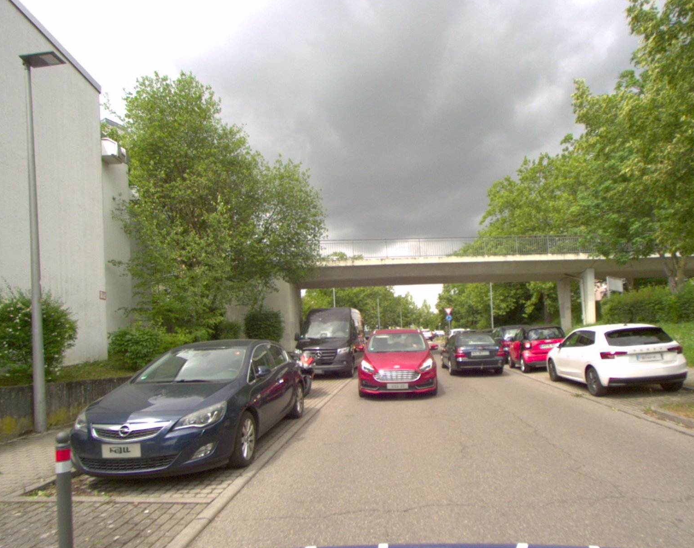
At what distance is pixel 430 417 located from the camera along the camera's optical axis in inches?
294

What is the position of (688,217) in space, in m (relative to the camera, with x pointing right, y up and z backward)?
(4.33, 0.72, -4.98)

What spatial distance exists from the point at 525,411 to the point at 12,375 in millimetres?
8995

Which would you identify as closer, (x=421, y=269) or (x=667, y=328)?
(x=667, y=328)

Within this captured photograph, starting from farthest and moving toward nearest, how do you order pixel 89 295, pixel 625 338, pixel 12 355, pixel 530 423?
pixel 89 295 → pixel 625 338 → pixel 12 355 → pixel 530 423

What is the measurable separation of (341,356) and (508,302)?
30.1 m

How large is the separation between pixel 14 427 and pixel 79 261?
530 cm

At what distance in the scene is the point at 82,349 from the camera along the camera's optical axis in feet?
34.2

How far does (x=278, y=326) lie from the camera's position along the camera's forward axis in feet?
70.2

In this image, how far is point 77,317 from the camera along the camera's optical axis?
10381mm

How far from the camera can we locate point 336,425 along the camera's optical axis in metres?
7.21

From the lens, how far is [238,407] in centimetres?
479

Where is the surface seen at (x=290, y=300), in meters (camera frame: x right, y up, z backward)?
(-3.12, -1.65, -24.40)

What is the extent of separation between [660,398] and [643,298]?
37.3 feet

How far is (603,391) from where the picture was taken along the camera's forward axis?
7481 mm

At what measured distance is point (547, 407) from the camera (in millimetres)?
7836

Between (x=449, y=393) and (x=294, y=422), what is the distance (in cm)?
488

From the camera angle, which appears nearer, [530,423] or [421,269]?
[530,423]

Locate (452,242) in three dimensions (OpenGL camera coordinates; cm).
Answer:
(646, 186, -2464)

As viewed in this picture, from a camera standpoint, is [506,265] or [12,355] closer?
[12,355]

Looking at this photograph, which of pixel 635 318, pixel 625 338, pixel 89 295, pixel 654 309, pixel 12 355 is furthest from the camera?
pixel 635 318

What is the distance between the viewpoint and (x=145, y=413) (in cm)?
435

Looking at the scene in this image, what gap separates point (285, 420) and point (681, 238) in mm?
6617
